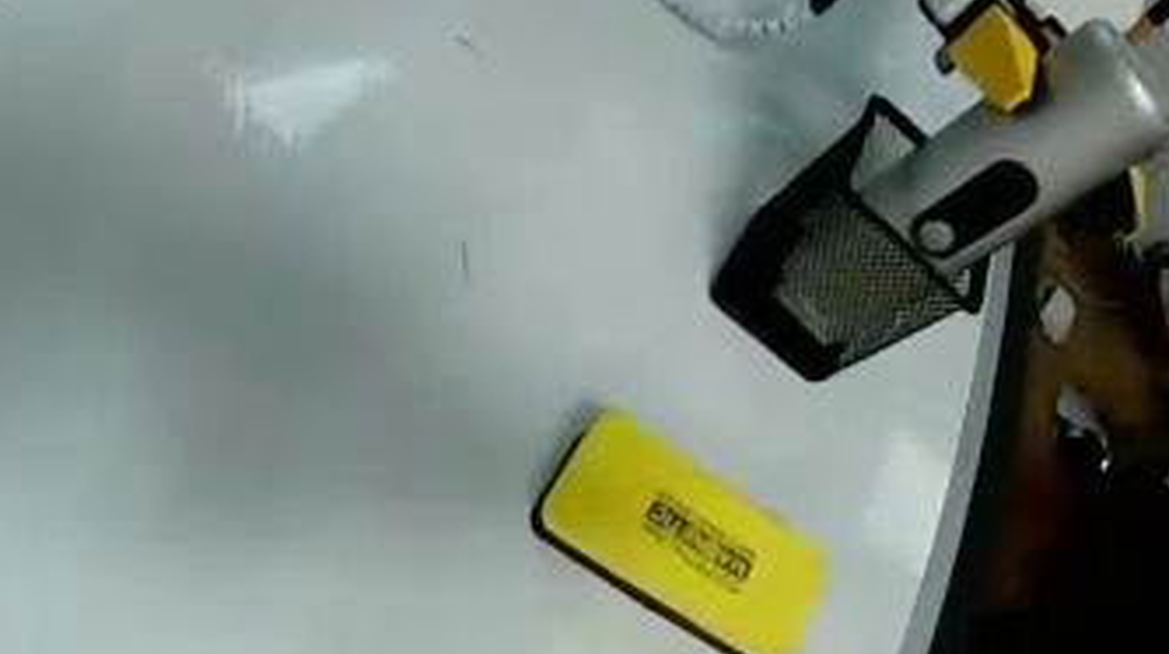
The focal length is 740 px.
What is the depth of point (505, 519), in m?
0.263
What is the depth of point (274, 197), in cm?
27.1
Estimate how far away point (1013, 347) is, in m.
0.419
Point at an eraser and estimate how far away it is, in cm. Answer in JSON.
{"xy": [684, 536], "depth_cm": 26.4}
